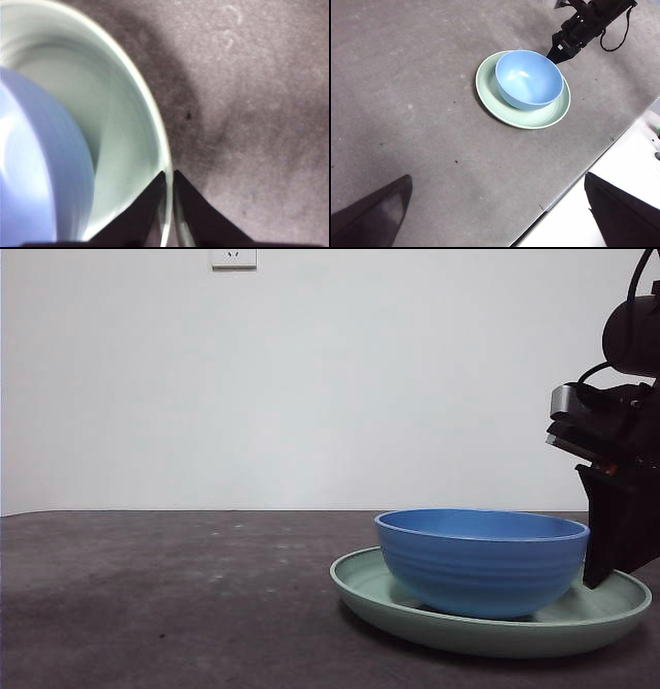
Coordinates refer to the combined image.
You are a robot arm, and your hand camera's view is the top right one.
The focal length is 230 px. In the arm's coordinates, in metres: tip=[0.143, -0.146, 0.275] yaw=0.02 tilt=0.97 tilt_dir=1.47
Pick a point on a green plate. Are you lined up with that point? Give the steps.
Green plate: pixel (490, 97)
Where the gripper would land if lowered straight down: (469, 245)
Error right in the image ≈ 0.021 m
Error up in the image ≈ 0.261 m
Image right, in the arm's axes = (cos(yaw), sin(yaw)) = (cos(0.02), sin(0.02)) = (1.000, 0.020)
Image up, in the arm's axes = (-sin(yaw), cos(yaw)) = (-0.020, 1.000)
Move = error right · image right + error up · image up = 0.021 · (1.000, 0.020) + 0.261 · (-0.020, 1.000) = (0.016, 0.261) m
New position = tip + move = (0.143, -0.146) + (0.016, 0.261) = (0.159, 0.115) m
Length of the move = √(0.016² + 0.261²) = 0.261 m
Lined up (within 0.02 m)? 0.261 ≥ 0.02, so no
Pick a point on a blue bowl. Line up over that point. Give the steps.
Blue bowl: pixel (528, 78)
Where the gripper would land if lowered straight down: (469, 245)
Error right in the image ≈ 0.108 m
Error up in the image ≈ 0.331 m
Image right, in the arm's axes = (cos(yaw), sin(yaw)) = (cos(0.02), sin(0.02)) = (1.000, 0.020)
Image up, in the arm's axes = (-sin(yaw), cos(yaw)) = (-0.020, 1.000)
Move = error right · image right + error up · image up = 0.108 · (1.000, 0.020) + 0.331 · (-0.020, 1.000) = (0.101, 0.333) m
New position = tip + move = (0.143, -0.146) + (0.101, 0.333) = (0.244, 0.187) m
Length of the move = √(0.101² + 0.333²) = 0.348 m
Lined up to begin with (within 0.02 m)? 0.348 ≥ 0.02, so no
